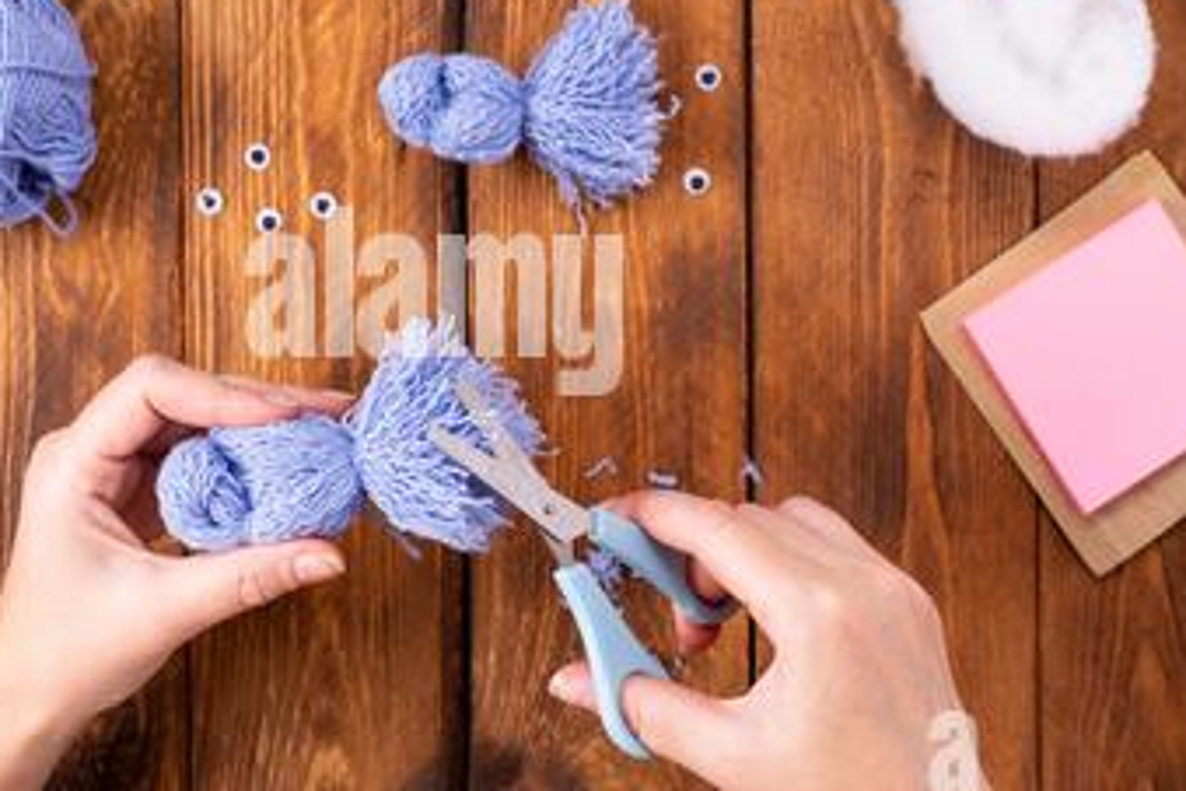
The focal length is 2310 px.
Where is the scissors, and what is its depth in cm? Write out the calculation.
Pixel: (575, 572)
Edges: (460, 383), (666, 677)
Apparent span = sqrt((666 - 460)^2 + (677 - 383)^2) = 359 px
Actual span: about 11.7 cm
Depth = focal length * actual span / apparent span = 2310 * 11.7 / 359 = 75.3 cm
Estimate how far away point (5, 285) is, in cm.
87.7
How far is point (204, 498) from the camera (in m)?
0.754
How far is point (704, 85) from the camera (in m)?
0.881
